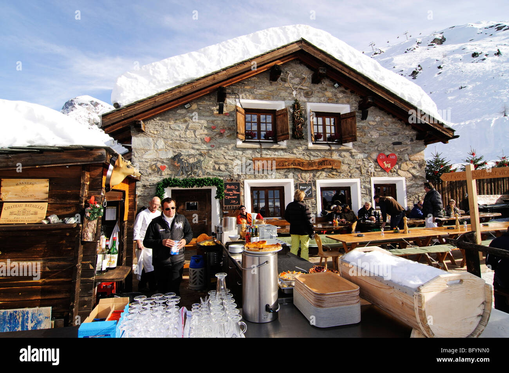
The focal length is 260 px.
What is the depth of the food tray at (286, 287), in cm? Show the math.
Opposite edges: (287, 279), (287, 294)
True size ≈ 14.7 cm
Size in the image = 294 − 279 = 15 px
Depth = focal length × true size / size in the image = 260 × 14.7 / 15 = 254.8 cm
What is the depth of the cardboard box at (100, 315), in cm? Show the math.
Opposite edges: (77, 337), (128, 297)
True size ≈ 40.8 cm
Size in the image = √((128 − 77)² + (337 − 297)²) = 65 px
Depth = focal length × true size / size in the image = 260 × 40.8 / 65 = 163.2 cm
